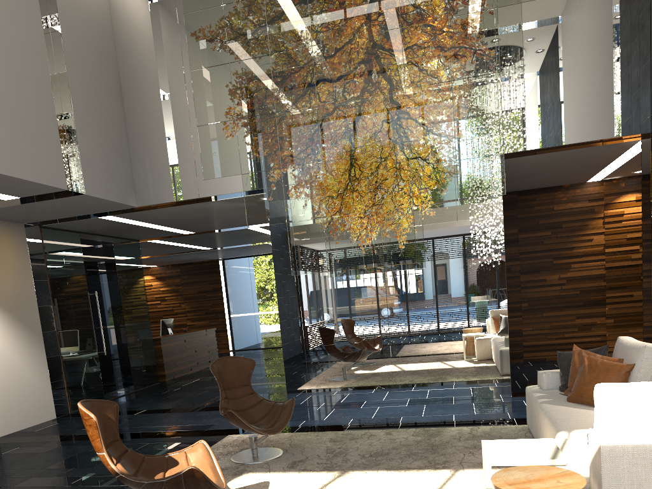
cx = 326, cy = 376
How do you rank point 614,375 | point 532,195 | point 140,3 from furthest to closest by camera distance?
point 532,195
point 140,3
point 614,375

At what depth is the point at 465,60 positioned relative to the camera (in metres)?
5.29

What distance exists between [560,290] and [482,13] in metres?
4.91

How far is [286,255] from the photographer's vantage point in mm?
6925

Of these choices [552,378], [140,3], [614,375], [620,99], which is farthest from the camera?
[140,3]

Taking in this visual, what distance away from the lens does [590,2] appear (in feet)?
18.9

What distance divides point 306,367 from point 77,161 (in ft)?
11.6

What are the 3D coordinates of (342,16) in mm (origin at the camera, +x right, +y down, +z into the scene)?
(162, -3588, 5469)

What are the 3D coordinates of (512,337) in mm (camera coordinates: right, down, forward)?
(3157, -653, 9276)

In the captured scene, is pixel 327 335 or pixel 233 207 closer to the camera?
pixel 327 335

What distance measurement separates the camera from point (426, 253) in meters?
6.54

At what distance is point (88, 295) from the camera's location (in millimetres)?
8959

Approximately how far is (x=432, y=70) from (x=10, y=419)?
21.6ft

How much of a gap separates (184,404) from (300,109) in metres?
4.48

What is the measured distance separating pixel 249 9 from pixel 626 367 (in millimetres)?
5047

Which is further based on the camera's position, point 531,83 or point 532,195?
point 532,195

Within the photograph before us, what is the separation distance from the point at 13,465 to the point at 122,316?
15.6 feet

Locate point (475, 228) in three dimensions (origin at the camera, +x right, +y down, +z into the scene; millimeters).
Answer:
(1734, -1720, 6376)

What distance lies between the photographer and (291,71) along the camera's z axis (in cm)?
566

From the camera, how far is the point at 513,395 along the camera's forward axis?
6.69m

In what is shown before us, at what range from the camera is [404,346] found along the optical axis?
6780mm

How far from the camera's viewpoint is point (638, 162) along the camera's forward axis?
7449 mm

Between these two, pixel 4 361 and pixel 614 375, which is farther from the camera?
pixel 4 361
